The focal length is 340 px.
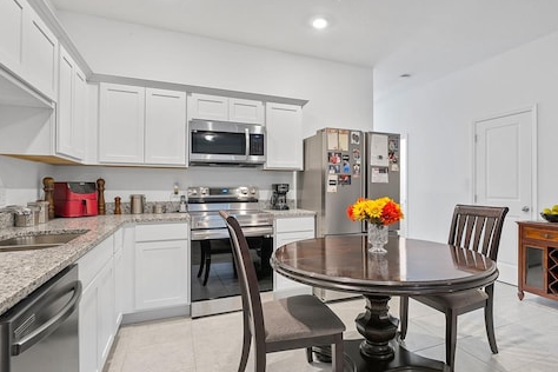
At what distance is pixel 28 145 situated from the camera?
234 centimetres

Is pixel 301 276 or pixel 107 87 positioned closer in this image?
pixel 301 276

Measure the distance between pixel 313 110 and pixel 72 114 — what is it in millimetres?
2523

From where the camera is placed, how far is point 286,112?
3.74 metres

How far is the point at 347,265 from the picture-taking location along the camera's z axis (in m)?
1.66

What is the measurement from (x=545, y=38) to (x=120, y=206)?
188 inches

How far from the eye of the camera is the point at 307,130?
4.20 m

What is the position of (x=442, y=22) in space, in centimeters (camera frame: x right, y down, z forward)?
(166, -164, 330)

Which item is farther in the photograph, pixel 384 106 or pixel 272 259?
pixel 384 106

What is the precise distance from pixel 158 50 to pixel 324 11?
5.70ft

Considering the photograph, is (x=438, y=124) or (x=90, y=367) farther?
(x=438, y=124)

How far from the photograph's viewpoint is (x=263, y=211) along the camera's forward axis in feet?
11.9

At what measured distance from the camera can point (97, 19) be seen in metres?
3.49

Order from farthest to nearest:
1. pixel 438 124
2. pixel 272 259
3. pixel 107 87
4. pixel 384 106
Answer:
1. pixel 384 106
2. pixel 438 124
3. pixel 107 87
4. pixel 272 259

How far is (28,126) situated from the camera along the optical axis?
7.72ft

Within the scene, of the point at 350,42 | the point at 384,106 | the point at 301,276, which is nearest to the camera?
the point at 301,276

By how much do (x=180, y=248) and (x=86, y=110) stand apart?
143 centimetres

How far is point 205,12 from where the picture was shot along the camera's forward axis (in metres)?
3.30

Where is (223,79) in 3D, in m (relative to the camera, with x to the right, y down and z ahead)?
(-0.59, -1.17, 3.86)

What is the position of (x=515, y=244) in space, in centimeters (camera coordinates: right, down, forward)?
(282, 69, 371)

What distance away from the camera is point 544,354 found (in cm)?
209

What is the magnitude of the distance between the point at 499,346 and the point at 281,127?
9.17 ft

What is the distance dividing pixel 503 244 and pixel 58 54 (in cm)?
470
